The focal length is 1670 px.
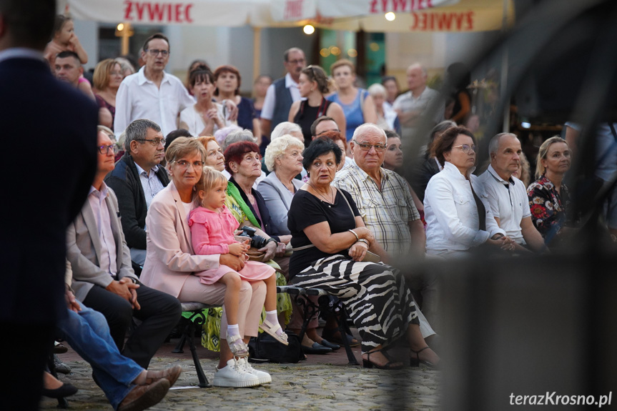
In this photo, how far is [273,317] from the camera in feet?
39.2

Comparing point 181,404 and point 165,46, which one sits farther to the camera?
point 165,46

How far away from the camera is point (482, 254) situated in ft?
13.4

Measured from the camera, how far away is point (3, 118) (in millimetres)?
4916

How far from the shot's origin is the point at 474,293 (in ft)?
13.7

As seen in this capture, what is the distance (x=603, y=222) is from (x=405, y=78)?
41274 mm

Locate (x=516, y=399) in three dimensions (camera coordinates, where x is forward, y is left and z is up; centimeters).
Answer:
(429, -54, -50)

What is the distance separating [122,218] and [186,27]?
108 feet

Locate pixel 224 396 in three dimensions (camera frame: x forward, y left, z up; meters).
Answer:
(10.38, 0.52, -1.19)

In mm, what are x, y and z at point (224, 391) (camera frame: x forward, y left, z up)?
(10694, 537, -1194)

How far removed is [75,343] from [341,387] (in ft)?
7.68

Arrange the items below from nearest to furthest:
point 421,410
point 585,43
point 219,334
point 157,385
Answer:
point 585,43
point 421,410
point 157,385
point 219,334

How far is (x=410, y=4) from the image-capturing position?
62.4 feet

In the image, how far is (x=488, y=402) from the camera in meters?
4.30

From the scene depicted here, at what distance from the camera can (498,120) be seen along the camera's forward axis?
396 centimetres

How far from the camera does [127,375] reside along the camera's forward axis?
30.4ft

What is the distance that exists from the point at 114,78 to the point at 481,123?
13.6 m

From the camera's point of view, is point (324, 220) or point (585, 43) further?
point (324, 220)

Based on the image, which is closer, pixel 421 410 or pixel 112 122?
pixel 421 410

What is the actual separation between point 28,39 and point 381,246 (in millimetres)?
4198

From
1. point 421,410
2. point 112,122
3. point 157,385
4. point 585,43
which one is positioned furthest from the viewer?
point 112,122

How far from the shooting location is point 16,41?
508 centimetres

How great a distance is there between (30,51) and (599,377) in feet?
6.63
